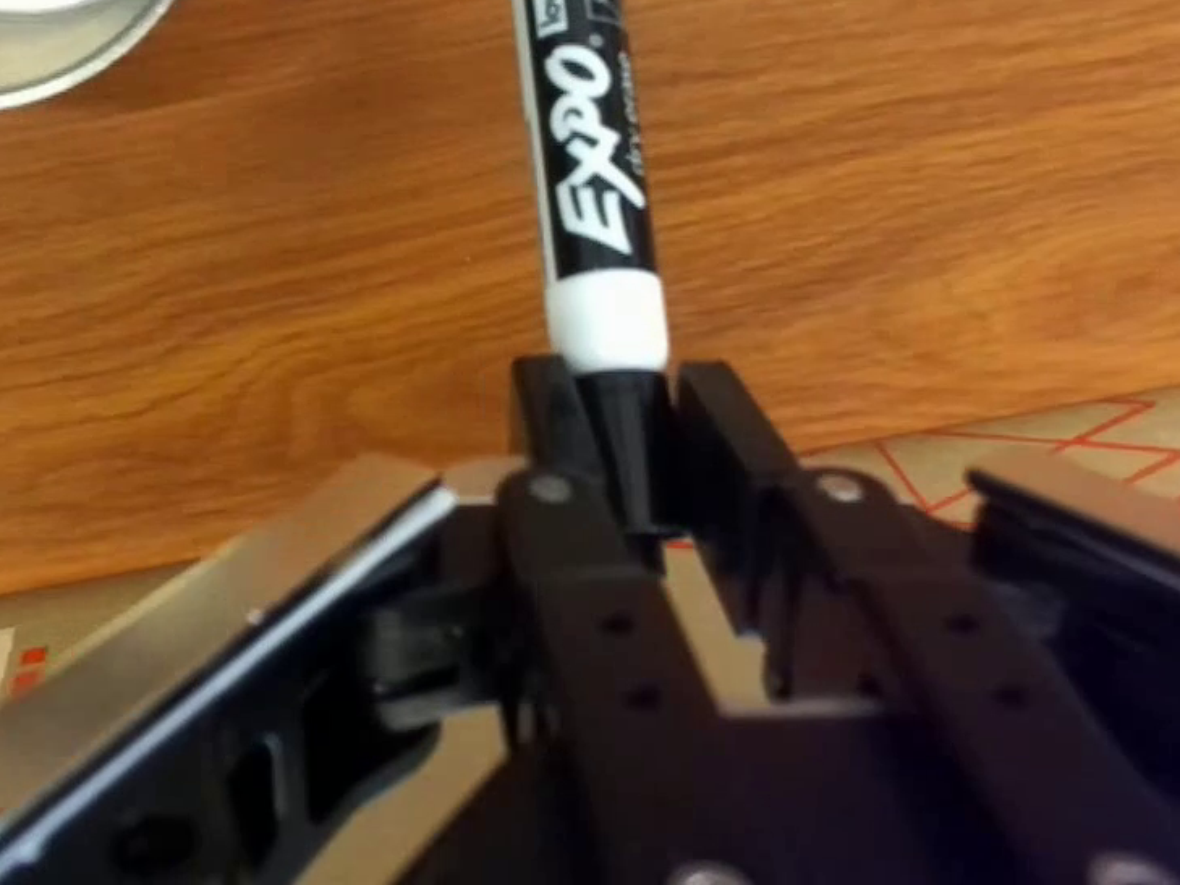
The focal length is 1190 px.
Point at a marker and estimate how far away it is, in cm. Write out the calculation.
Location: (602, 296)
Opposite edges: (536, 179), (643, 165)
Size in the image = sqrt((643 - 536)**2 + (179 - 165)**2) = 108 px
True size ~ 1.6 cm
Distance from the camera = focal length * true size / size in the image = 1190 * 1.6 / 108 = 17.6 cm
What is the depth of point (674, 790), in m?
0.077
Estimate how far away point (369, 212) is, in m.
0.296
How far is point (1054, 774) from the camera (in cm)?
7.8
